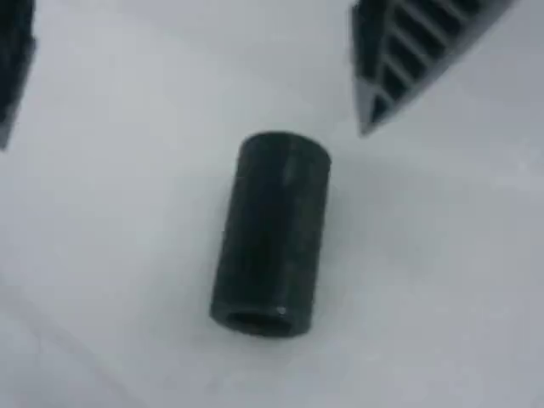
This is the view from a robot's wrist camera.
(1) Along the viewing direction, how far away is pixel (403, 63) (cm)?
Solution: Around 7.2 cm
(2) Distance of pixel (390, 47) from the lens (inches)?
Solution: Around 2.8 in
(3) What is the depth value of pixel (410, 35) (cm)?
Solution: Around 6.9 cm
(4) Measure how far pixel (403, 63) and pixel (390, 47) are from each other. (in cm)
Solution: Around 0.4 cm
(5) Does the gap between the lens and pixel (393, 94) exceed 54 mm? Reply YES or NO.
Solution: YES
